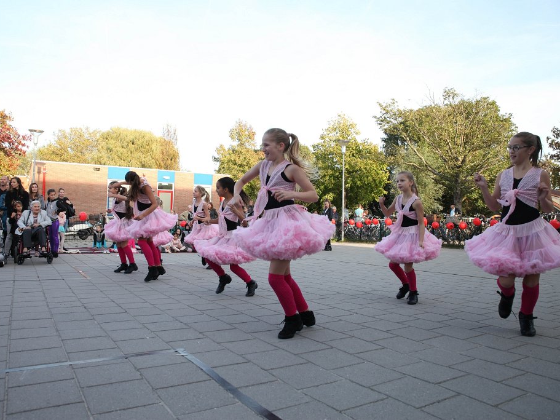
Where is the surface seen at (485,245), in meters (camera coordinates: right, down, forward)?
(2.15, 0.37, 4.80)

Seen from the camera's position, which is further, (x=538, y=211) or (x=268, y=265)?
(x=268, y=265)

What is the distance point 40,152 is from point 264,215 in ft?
191

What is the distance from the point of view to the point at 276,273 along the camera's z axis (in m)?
4.30

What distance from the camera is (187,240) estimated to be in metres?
8.10

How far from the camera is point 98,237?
1541 centimetres

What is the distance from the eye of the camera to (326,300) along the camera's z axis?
626 cm

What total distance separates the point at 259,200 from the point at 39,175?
103ft

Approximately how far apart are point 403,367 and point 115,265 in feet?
27.1

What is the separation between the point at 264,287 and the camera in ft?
24.1

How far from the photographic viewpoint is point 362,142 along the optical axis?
119 feet

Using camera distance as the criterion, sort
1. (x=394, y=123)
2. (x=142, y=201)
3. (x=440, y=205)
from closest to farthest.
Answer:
(x=142, y=201), (x=394, y=123), (x=440, y=205)

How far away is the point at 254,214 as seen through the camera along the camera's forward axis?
15.5ft

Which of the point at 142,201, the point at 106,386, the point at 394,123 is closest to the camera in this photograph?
the point at 106,386

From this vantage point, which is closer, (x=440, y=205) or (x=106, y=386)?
(x=106, y=386)

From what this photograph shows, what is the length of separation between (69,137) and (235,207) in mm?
55033

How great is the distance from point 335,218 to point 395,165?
1469 cm

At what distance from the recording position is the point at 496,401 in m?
2.80

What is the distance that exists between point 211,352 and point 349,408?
1.44 meters

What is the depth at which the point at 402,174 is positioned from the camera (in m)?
6.53

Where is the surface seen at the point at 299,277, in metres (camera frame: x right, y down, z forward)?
(0.36, 1.29, 8.70)

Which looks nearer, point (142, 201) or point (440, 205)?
point (142, 201)

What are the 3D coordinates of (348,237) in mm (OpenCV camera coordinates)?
(3720, 1463, 24682)
